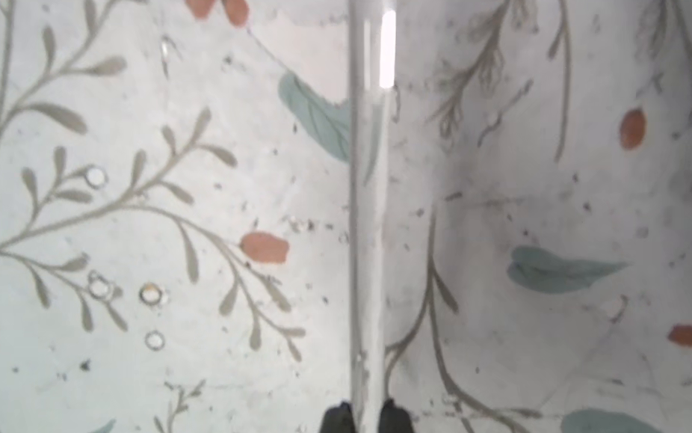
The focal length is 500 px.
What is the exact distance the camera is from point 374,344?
0.128 meters

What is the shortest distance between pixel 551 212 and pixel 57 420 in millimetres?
134

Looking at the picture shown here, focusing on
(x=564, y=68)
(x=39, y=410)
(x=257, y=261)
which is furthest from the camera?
(x=39, y=410)

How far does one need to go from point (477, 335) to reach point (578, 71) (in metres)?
0.061

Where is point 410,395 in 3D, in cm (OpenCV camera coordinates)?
(1.6, 4.1, 13.0)

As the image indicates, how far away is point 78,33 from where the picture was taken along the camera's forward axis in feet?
0.346

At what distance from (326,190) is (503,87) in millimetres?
44

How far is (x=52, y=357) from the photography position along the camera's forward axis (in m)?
0.135

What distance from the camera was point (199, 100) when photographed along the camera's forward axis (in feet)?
0.356

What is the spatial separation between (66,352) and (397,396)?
3.29 inches

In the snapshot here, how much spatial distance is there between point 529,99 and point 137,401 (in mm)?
119

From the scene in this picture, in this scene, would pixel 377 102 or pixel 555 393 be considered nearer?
pixel 377 102

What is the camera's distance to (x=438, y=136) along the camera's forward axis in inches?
4.20

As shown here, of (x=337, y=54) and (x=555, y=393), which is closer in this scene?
(x=337, y=54)

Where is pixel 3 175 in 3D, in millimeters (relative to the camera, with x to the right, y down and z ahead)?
(-78, -10, 119)

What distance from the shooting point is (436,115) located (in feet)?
0.345

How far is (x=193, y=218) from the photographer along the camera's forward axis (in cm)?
11.8

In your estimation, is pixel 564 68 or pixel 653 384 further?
pixel 653 384

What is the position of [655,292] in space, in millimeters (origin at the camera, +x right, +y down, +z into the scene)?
(71, 16, 115)

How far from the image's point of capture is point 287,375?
0.131 metres

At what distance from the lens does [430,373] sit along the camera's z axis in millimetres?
127

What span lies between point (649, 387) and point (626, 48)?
3.03 inches

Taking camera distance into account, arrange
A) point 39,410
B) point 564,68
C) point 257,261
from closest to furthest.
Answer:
point 564,68
point 257,261
point 39,410
